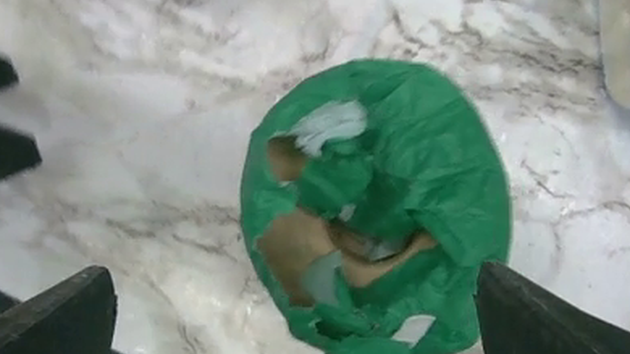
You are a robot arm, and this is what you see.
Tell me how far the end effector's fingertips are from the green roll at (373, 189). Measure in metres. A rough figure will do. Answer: That's about 0.09 metres.
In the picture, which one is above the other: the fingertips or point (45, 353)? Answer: The fingertips appear above point (45, 353) in the picture.
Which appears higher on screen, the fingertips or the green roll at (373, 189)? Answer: The green roll at (373, 189) is higher in the picture.
